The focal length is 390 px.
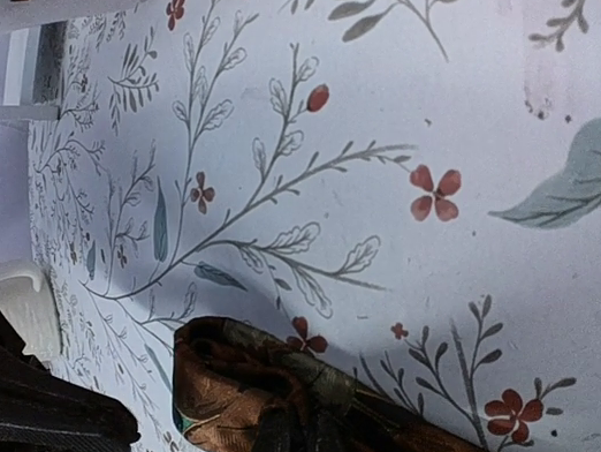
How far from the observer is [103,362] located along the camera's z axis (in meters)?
0.246

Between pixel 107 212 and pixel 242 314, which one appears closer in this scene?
pixel 242 314

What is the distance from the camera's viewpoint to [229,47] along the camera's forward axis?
0.117 m

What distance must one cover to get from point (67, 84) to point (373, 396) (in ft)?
1.001

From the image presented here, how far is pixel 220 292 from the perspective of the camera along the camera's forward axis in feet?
0.430

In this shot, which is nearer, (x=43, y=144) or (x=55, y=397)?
(x=55, y=397)

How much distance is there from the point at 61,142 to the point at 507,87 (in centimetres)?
31.4

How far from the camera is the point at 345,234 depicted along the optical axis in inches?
3.67

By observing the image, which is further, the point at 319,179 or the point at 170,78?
the point at 170,78

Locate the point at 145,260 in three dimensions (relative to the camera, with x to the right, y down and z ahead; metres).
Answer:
(-0.071, 0.016, 0.170)

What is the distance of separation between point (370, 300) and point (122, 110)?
158 mm

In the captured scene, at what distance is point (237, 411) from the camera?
0.317ft

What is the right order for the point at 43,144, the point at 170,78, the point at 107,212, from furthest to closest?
the point at 43,144
the point at 107,212
the point at 170,78

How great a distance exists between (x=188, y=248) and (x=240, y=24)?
0.081 meters

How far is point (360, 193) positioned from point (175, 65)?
3.86 inches

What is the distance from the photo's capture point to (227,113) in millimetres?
120

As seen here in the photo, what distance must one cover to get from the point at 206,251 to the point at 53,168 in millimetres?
255

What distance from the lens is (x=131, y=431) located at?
90 mm

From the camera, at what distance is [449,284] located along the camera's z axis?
0.249 feet

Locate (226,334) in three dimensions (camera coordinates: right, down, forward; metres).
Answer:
(-0.023, 0.034, 0.119)

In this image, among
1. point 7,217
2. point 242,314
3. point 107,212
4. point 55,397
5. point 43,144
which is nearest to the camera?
point 55,397

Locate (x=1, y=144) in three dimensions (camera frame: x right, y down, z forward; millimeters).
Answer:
(-409, -112, 424)

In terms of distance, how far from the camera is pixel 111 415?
85mm
